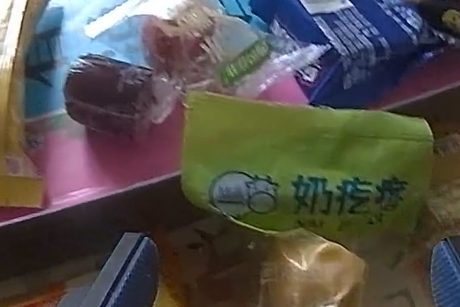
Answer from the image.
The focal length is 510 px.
which way does the green pouch move in the image to get to the blue packet, up or down?
up
Is the green pouch too wide for the robot's fingers, which open to 8.8 cm?
no
